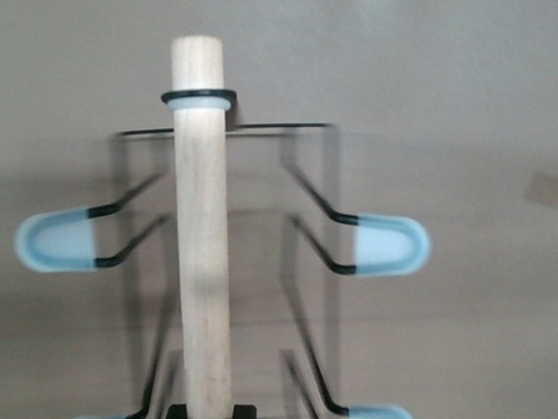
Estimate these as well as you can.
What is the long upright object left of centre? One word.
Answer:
Dowel
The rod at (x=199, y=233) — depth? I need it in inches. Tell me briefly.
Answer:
Somewhere near 5.2 inches.
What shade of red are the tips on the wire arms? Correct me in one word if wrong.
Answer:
Blue
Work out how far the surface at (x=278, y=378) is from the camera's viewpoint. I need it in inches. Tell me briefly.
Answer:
Somewhere near 15.5 inches.
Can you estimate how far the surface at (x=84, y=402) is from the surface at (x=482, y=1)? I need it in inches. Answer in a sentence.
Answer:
It's about 16.7 inches.
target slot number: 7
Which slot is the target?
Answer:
The target is slot 7.
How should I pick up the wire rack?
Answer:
Grip its frame gently, avoid bending
